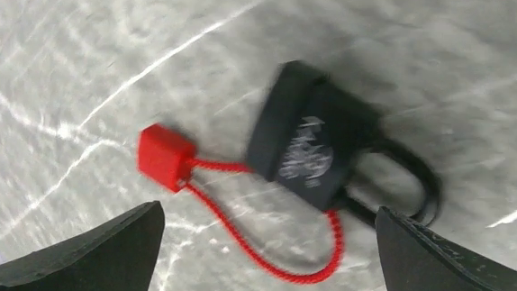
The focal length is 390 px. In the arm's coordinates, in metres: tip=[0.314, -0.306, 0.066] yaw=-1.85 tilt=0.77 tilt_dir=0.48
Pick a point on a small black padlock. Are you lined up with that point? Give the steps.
Small black padlock: pixel (315, 130)
Going straight down, the gripper lands at: (311, 187)
Gap right in the picture ≈ 0.002 m
Gap up in the picture ≈ 0.027 m
Picture right, in the arm's axes = (cos(yaw), sin(yaw)) = (cos(-1.85), sin(-1.85)) = (-0.276, -0.961)
Picture up, in the arm's axes = (-sin(yaw), cos(yaw)) = (0.961, -0.276)
Move = gap right × picture right + gap up × picture up = 0.002 × (-0.276, -0.961) + 0.027 × (0.961, -0.276) = (0.025, -0.009) m
Goal = tip + move = (0.314, -0.306) + (0.025, -0.009) = (0.339, -0.315) m
Distance to move = √(0.025² + (-0.009)²) = 0.027 m
Lined up (within 0.02 m)? 0.027 ≥ 0.02, so no
